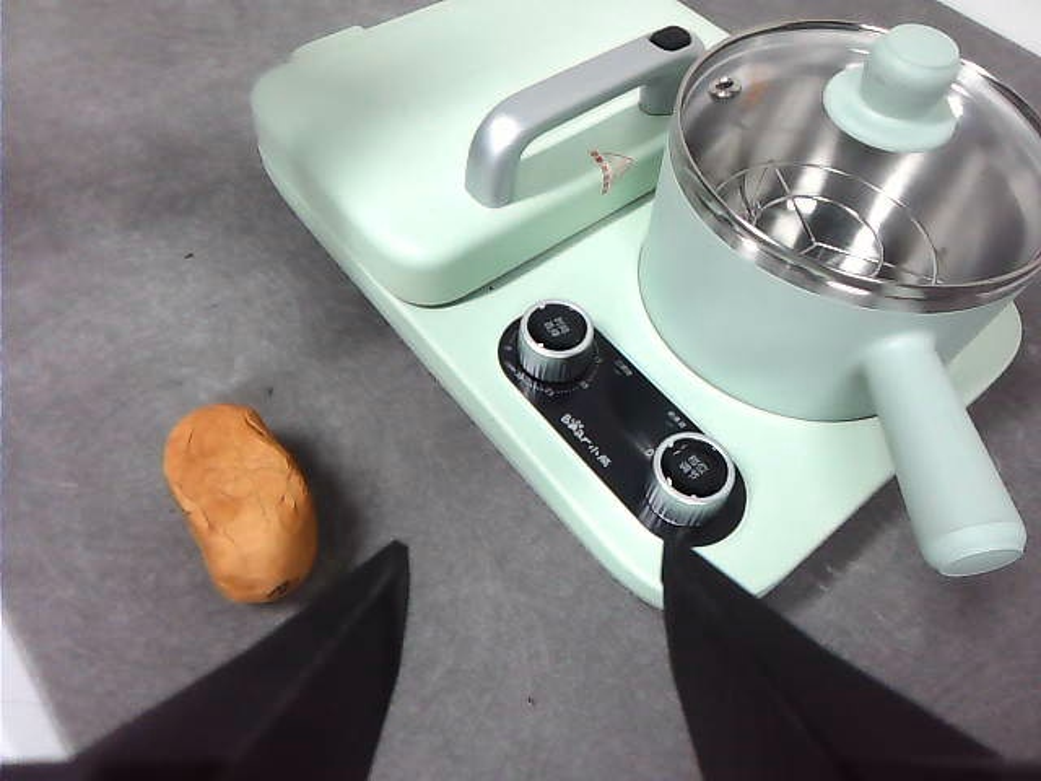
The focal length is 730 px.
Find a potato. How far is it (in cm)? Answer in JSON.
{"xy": [236, 484], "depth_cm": 30.8}
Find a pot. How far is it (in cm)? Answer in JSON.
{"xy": [843, 228], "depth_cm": 35.9}
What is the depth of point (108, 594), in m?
0.325
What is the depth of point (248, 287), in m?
0.424
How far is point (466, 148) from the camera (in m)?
0.362
